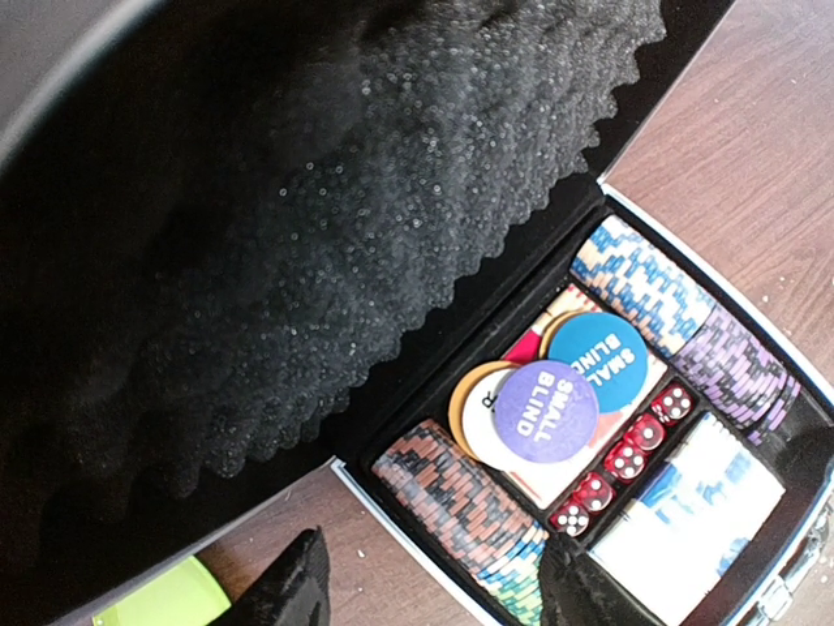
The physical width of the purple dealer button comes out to 1.8 in.
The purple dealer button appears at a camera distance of 7.4 in.
